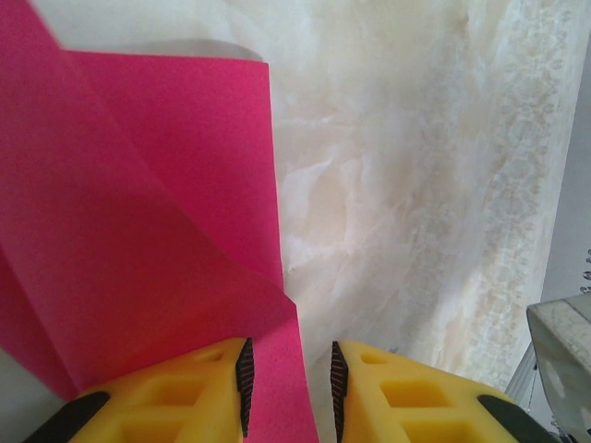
- Camera distance of the paper at pixel (139, 232)?
a) 69 mm
b) 110 mm
c) 44 mm
- a
- What's the depth to the surface at (193, 57)?
a) 35 mm
b) 70 mm
- b
- Compute the depth of the surface at (539, 152) in camera coordinates.
a) 116 mm
b) 331 mm
c) 196 mm
- b
- What's the depth to the surface at (206, 41)?
a) 10 mm
b) 39 mm
c) 20 mm
d) 74 mm
- d
- What is the distance between the camera and the surface at (96, 176)?
a) 62 mm
b) 30 mm
- a
- Let me know the depth of the surface at (475, 88).
a) 187 mm
b) 78 mm
c) 120 mm
d) 50 mm
- a
- What distance separates the surface at (299, 145) from the camera?
a) 252 mm
b) 100 mm
c) 158 mm
d) 400 mm
- b
- Can you tell how far the surface at (512, 319) is from the camera?
a) 78 mm
b) 378 mm
c) 132 mm
d) 224 mm
- b
